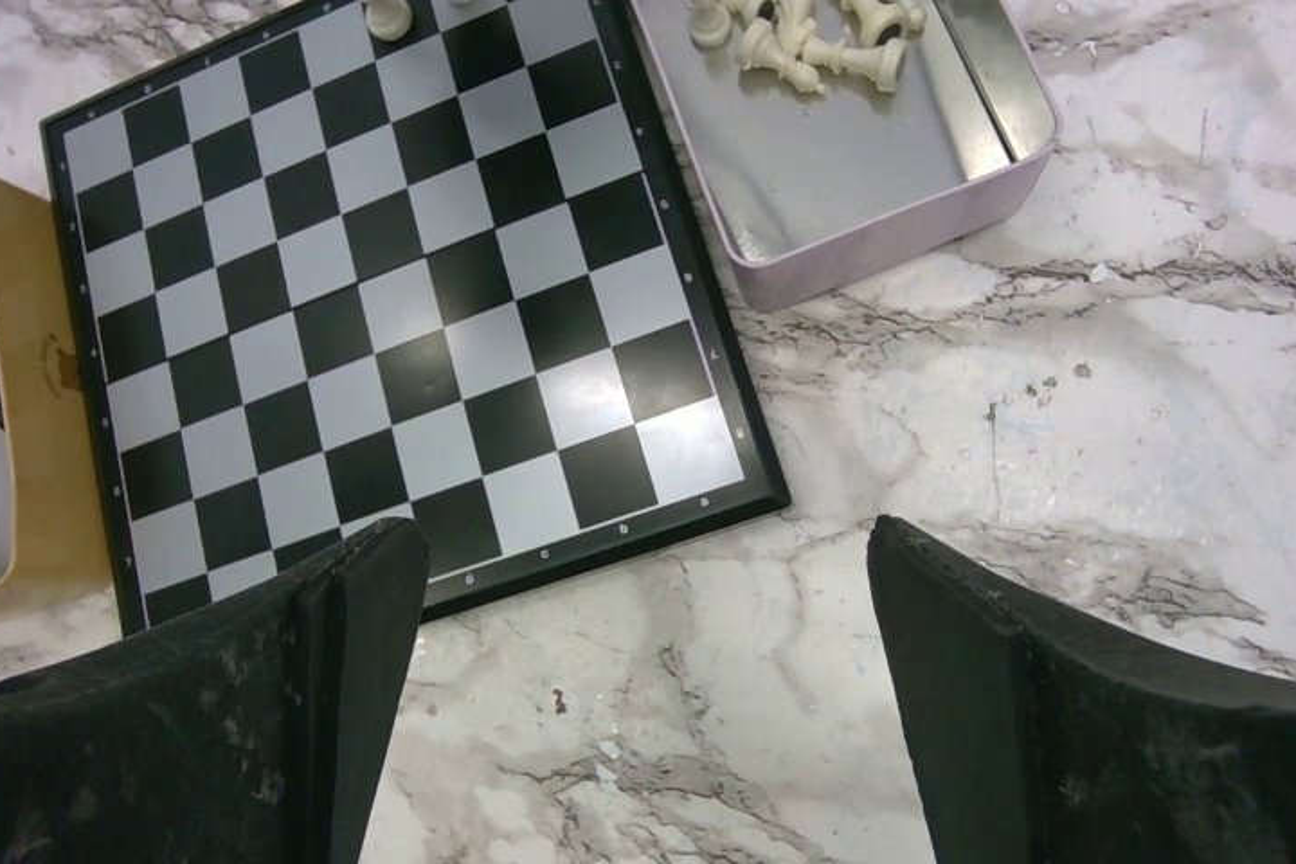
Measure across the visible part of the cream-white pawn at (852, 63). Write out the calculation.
True span ≈ 3.8 cm
Endpoints: (805, 62), (900, 66)
Apparent span = √((900 - 805)² + (66 - 62)²) = 95 px
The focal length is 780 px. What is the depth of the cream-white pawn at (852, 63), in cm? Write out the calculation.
Depth = focal length × true span / apparent span = 780 × 3.8 / 95 = 31.2 cm
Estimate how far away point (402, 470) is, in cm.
30.9
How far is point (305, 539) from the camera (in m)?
0.313
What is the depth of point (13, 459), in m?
0.306
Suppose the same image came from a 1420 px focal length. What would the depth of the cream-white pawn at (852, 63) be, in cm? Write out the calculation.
Depth = focal length × true span / apparent span = 1420 × 3.8 / 95 = 56.8 cm
